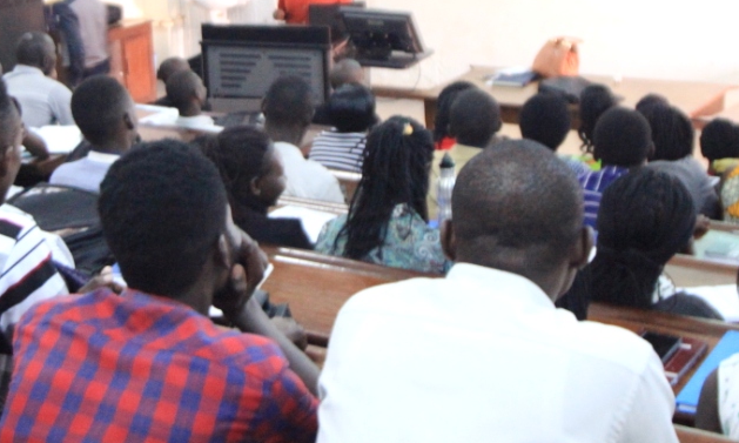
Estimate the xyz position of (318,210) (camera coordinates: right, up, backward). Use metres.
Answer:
(-0.14, 0.03, -3.49)

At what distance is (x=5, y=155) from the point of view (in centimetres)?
239

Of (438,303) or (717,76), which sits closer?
(438,303)

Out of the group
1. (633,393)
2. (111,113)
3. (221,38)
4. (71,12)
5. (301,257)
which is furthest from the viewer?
(71,12)

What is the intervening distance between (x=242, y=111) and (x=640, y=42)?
11.3 feet

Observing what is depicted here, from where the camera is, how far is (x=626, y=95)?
6923 millimetres

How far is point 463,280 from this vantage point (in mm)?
1556

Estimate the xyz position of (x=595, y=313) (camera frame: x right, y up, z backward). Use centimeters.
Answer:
(42, -17, -251)

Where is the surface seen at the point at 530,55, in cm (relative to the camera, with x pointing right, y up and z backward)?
(102, 106, -833)

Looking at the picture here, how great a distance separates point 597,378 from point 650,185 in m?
1.28

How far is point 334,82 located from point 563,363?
14.6 feet

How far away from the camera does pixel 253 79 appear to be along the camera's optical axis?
5347 millimetres

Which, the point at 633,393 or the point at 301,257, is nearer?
the point at 633,393

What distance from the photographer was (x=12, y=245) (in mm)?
1997

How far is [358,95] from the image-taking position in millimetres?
4810

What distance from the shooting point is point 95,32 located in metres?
7.39

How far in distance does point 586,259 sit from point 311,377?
41 centimetres

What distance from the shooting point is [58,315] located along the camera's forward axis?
65.3 inches

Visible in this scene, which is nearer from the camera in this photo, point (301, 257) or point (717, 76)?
point (301, 257)

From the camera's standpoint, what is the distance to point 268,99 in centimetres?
422

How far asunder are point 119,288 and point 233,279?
0.16 metres

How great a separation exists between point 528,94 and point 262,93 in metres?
1.54

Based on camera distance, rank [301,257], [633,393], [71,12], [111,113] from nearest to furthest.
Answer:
[633,393] < [301,257] < [111,113] < [71,12]
